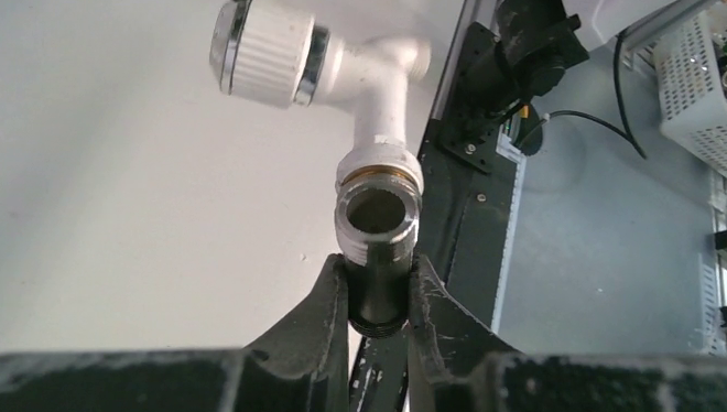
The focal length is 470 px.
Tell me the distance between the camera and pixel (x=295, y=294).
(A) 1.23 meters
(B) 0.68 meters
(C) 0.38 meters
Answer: C
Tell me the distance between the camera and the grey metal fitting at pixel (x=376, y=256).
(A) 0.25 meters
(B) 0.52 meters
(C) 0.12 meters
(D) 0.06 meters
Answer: C
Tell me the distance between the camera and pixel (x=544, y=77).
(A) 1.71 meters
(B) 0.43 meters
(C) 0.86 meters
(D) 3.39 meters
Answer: B
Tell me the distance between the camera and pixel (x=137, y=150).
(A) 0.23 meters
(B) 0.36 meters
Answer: B
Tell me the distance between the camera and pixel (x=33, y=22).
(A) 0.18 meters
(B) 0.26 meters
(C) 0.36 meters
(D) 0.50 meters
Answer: C
